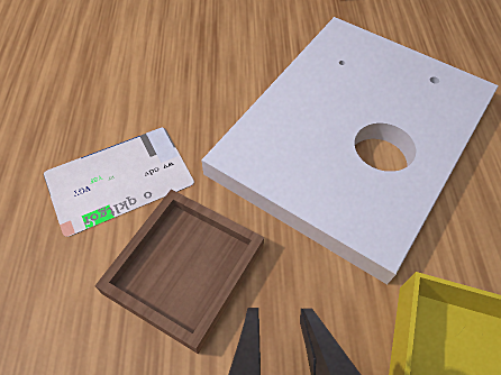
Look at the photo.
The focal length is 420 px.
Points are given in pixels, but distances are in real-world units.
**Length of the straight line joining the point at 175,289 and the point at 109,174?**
3.7in

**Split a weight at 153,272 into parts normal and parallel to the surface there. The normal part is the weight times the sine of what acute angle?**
90°

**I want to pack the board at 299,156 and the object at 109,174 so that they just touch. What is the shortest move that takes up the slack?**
0.3in

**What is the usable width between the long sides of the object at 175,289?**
2.1in

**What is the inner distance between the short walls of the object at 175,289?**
2.4in

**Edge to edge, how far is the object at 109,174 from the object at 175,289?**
0.2in

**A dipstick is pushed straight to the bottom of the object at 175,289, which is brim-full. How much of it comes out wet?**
0.3in

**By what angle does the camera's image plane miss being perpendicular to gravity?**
32°

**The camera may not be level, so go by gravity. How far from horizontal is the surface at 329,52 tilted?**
0°

